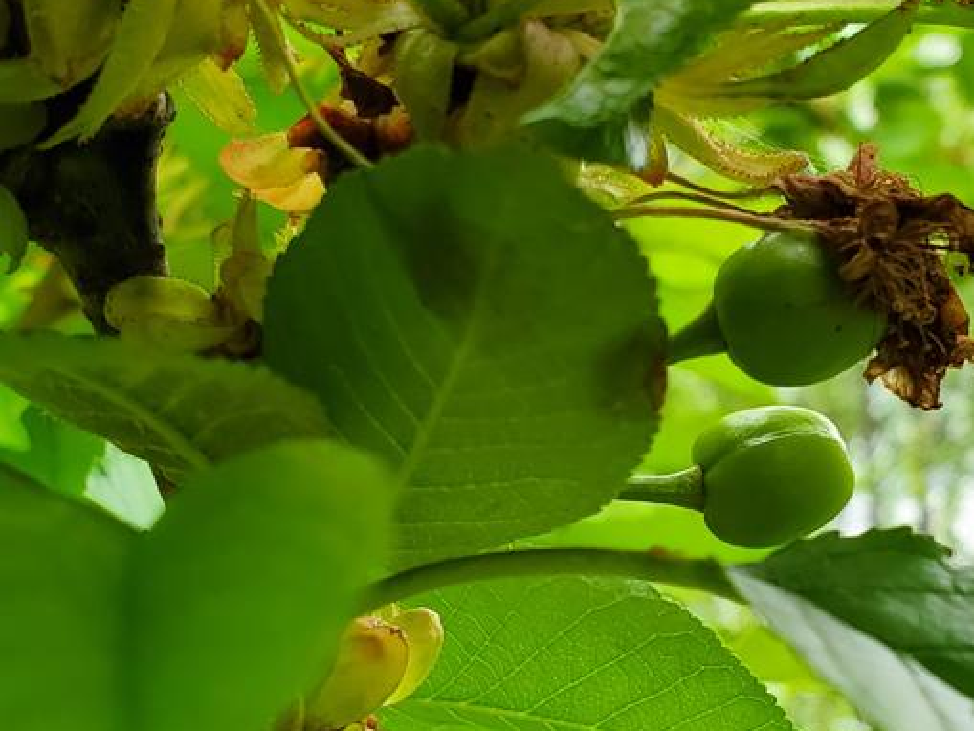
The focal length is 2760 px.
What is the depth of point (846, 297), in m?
0.184
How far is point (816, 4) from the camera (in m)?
0.186
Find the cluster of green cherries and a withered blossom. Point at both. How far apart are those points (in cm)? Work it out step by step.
Cluster of green cherries: at (774, 441), depth: about 18.3 cm
Withered blossom: at (898, 268), depth: about 18.3 cm
Difference across the image: about 1.4 cm
Depth difference = 18.3 - 18.3 = 0.0 cm
Distance = sqrt(difference across the image^2 + depth difference^2) = sqrt(1.4^2 + 0.0^2) = 1.4 cm
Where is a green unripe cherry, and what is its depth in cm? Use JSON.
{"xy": [772, 475], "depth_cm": 18.3}
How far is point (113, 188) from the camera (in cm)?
18.4
